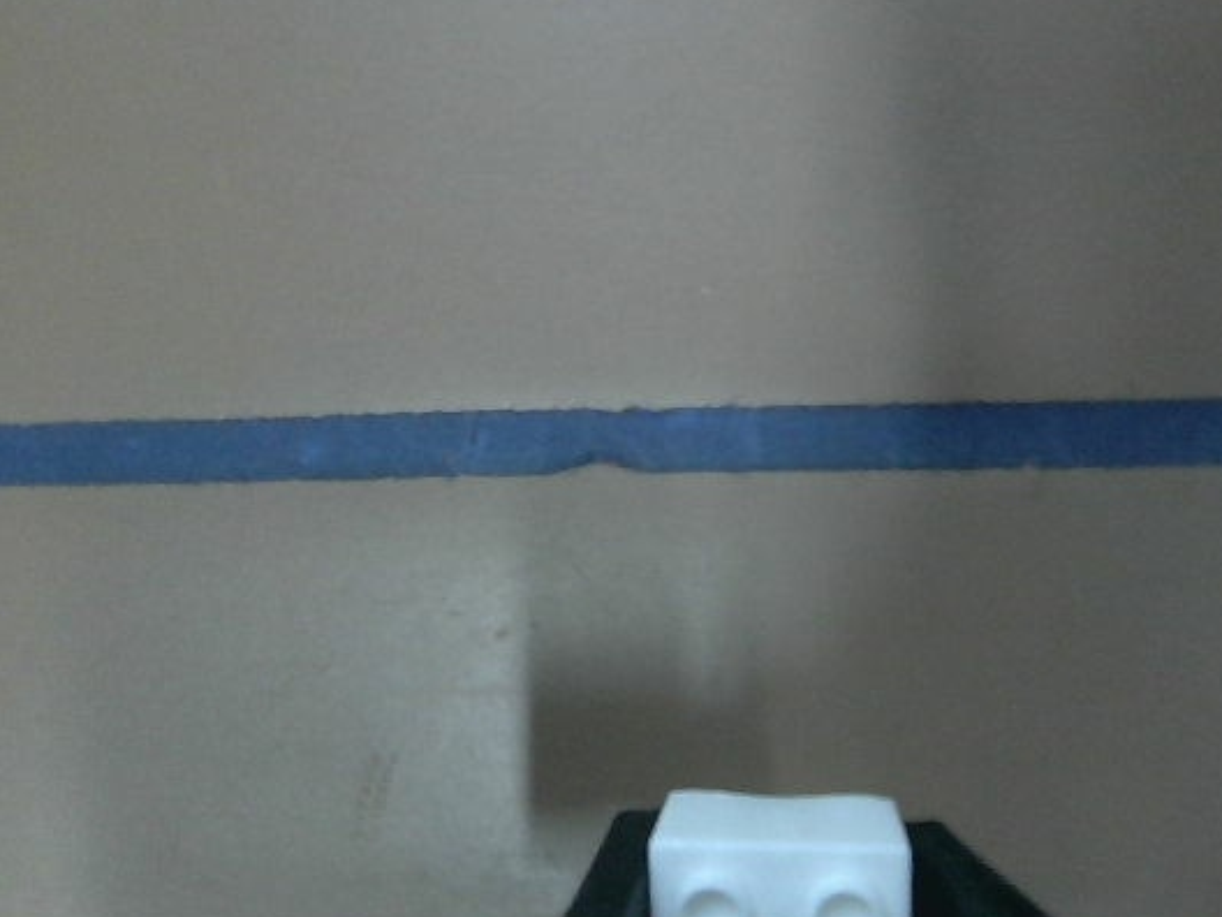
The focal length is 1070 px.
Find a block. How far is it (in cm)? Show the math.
Pixel: (781, 895)
Edge pixels: (651, 906), (908, 906)
Apparent size = 908 - 651 = 257 px
Real size ≈ 3.2 cm
Distance from the camera = focal length × real size / apparent size = 1070 × 3.2 / 257 = 13.3 cm
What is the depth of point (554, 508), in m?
0.185
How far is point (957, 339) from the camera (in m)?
0.178
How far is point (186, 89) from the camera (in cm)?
18.7
